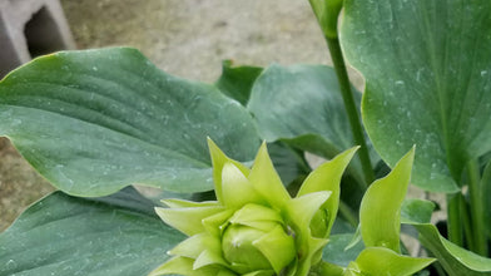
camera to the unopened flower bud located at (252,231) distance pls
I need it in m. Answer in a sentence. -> The z-distance from the camera to the unopened flower bud located at (252,231) is 0.559 m.
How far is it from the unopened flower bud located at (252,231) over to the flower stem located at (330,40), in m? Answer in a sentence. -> The distance from the unopened flower bud located at (252,231) to the flower stem located at (330,40) is 0.204 m.
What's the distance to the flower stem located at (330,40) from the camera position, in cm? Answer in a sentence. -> The camera is separated from the flower stem located at (330,40) by 73.7 cm.
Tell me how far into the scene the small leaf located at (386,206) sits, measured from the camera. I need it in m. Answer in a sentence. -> The small leaf located at (386,206) sits 0.598 m from the camera.
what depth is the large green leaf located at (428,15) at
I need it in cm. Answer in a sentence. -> The depth of the large green leaf located at (428,15) is 74.5 cm.
